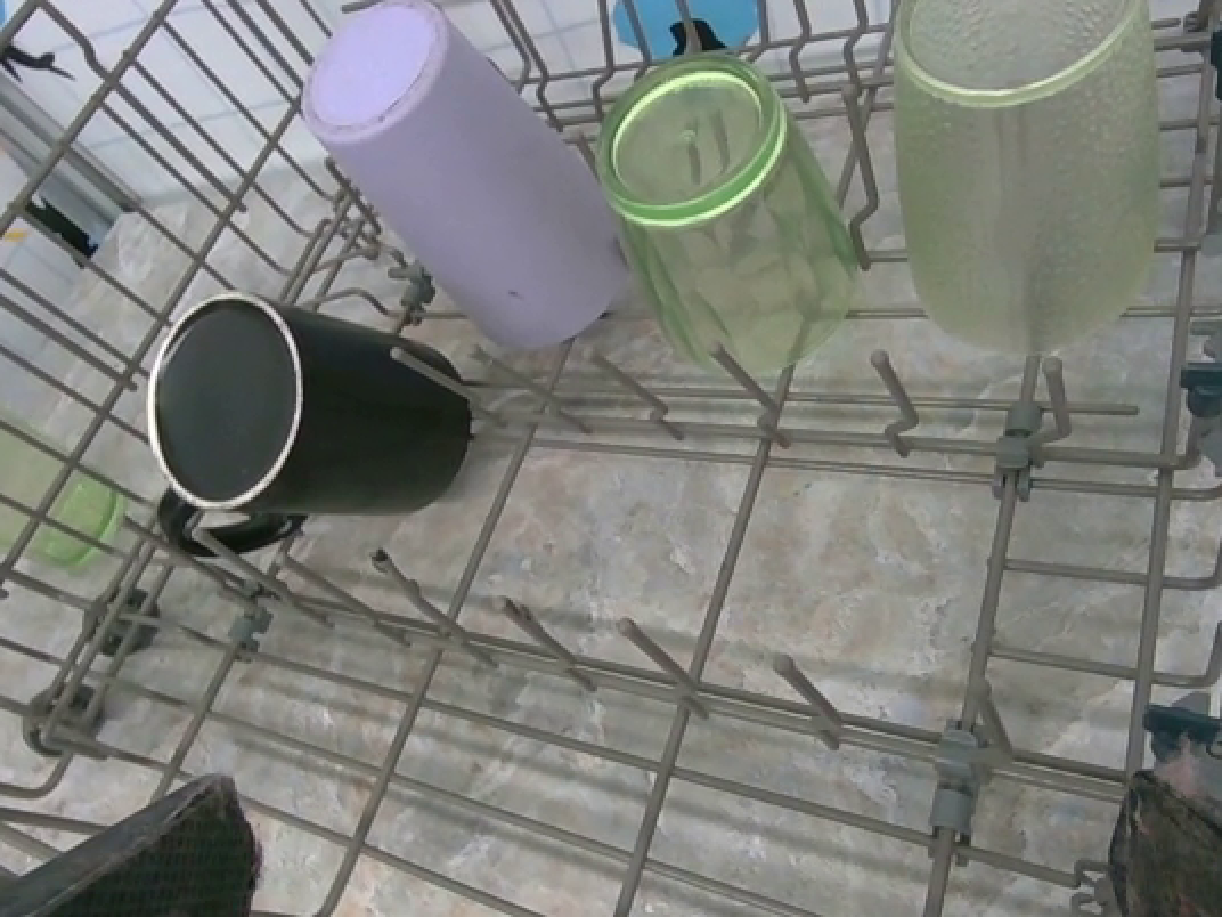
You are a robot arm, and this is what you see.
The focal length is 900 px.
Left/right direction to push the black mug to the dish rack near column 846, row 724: right.
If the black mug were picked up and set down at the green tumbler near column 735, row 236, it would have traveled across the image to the right.
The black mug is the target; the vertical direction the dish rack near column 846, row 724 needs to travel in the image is up.
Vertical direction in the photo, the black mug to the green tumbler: up.
